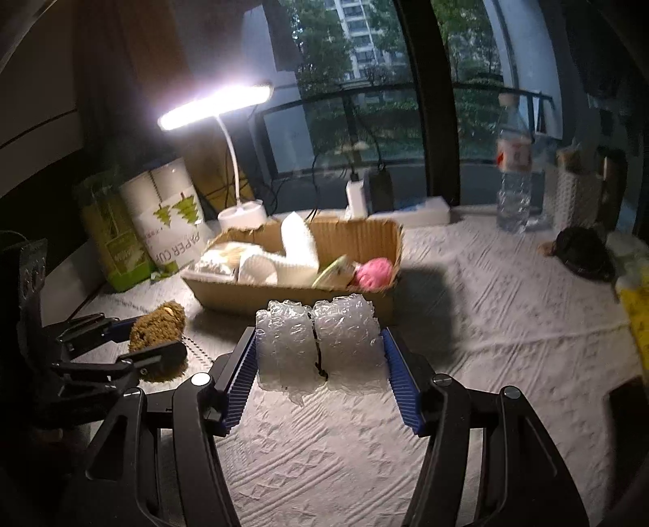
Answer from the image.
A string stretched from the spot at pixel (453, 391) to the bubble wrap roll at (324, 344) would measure 6 cm.
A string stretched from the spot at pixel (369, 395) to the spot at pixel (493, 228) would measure 35 cm.
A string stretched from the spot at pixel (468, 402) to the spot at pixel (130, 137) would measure 70 cm.
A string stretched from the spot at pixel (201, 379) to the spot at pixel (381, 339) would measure 8 cm.
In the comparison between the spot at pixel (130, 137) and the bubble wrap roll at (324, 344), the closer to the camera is the bubble wrap roll at (324, 344).
